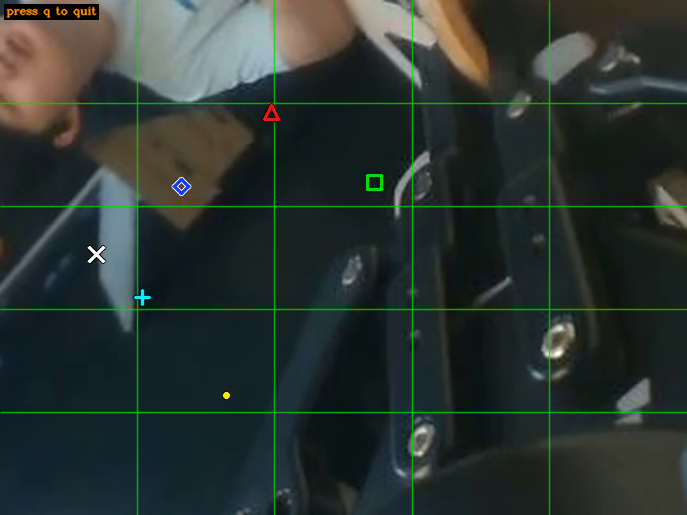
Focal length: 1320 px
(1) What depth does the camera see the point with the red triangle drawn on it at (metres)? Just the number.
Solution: 3.42
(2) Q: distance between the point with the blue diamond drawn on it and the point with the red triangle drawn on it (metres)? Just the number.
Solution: 0.30
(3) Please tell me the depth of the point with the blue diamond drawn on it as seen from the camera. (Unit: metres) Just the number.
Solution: 3.43
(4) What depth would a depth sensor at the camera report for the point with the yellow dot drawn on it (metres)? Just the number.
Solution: 3.01
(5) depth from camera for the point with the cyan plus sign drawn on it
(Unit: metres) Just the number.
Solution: 3.57
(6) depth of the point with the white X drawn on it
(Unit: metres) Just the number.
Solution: 4.04
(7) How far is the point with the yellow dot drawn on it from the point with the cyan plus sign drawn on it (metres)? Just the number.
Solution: 0.66
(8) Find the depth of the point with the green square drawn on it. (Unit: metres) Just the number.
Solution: 3.01
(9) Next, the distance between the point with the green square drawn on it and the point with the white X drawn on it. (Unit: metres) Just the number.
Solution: 1.33
